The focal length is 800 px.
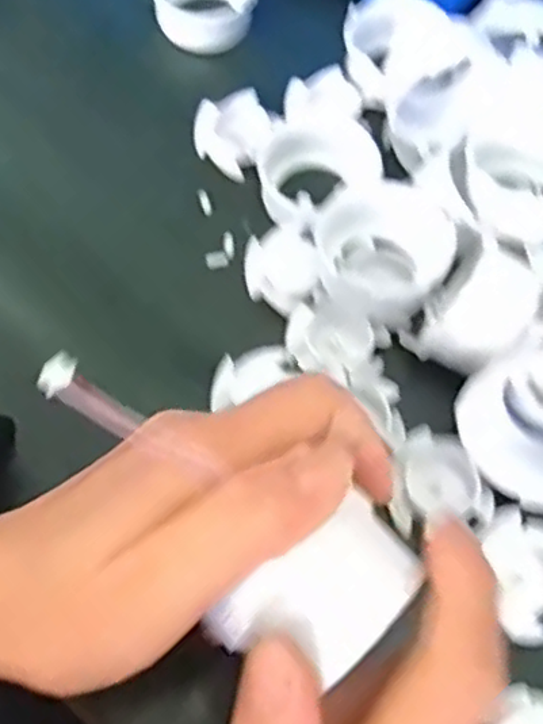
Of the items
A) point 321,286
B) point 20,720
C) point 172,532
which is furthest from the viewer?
point 20,720

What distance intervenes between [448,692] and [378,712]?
1.7cm

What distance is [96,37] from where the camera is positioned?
0.400m

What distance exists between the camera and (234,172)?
374 millimetres

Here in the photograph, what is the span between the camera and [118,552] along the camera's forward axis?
0.194m

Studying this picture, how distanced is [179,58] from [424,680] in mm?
319

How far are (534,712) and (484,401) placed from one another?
10.5 centimetres

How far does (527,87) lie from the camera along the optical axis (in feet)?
1.137

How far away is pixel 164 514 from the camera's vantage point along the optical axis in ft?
0.648

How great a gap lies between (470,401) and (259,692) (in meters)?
0.146

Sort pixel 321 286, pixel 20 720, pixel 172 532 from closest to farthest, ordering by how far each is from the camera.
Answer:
pixel 172 532 → pixel 321 286 → pixel 20 720

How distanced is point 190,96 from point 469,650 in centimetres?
29.2

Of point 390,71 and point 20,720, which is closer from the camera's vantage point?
point 390,71

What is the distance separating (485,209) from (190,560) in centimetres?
20.8

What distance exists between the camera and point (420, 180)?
34.9cm

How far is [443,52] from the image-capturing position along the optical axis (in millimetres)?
359

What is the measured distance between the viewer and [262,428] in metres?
0.212

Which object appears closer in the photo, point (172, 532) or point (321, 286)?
point (172, 532)

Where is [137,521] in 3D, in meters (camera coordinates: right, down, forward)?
(-0.033, 0.039, 0.197)

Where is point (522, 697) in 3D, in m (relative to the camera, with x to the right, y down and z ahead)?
(0.083, 0.112, 0.283)

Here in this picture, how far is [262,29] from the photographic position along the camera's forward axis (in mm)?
410

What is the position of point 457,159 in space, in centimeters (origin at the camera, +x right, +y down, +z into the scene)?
(7.7, -8.5, 33.2)
